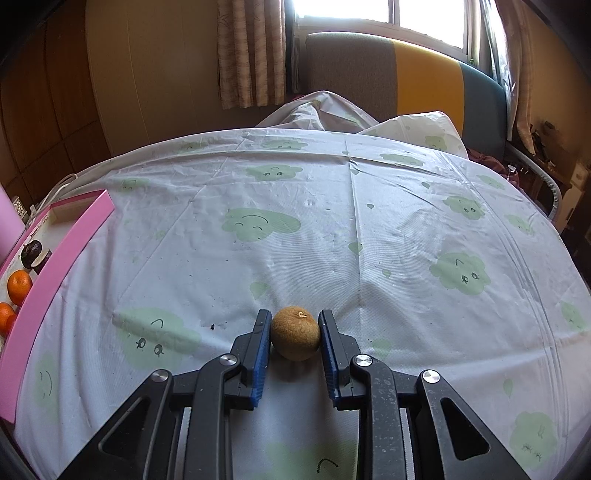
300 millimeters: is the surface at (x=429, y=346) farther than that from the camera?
No.
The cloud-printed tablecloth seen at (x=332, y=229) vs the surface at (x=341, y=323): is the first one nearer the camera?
No.
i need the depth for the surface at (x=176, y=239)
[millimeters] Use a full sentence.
The range from the camera to the surface at (x=176, y=239) is 180 millimeters.
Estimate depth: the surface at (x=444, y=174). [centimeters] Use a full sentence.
The distance from the camera to the surface at (x=444, y=174) is 26 centimeters.
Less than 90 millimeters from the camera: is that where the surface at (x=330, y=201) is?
No.
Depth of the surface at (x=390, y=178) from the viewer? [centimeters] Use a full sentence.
The distance from the camera to the surface at (x=390, y=178) is 24 centimeters.
